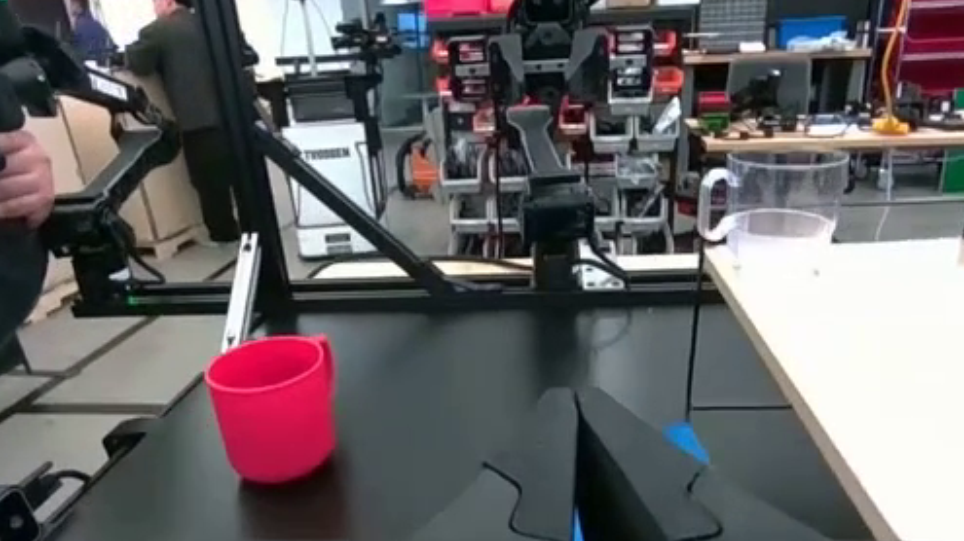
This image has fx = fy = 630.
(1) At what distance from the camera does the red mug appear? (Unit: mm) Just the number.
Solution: 456
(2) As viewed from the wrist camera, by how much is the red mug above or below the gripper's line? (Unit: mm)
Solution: down by 182
